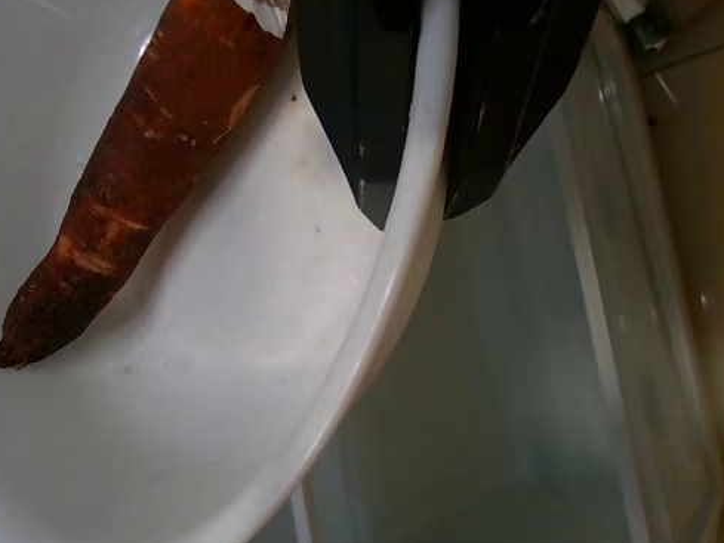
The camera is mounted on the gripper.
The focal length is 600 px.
Locate a carrot and estimate the distance from the camera (centimetres).
Answer:
x=139, y=159, 12 cm
Let me know the depth of the spot at x=194, y=542. Roughly is fine. Use a full sentence.
Answer:
Looking through the camera, the spot at x=194, y=542 is about 9 cm away.
how far away is the spot at x=95, y=52 from the camera in this shot
Roughly is fine. Use a full sentence.
Answer:
The camera sees the spot at x=95, y=52 at a depth of 16 cm.
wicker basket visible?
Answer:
no
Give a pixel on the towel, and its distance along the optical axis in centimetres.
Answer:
I don't see the towel anywhere in the frame.
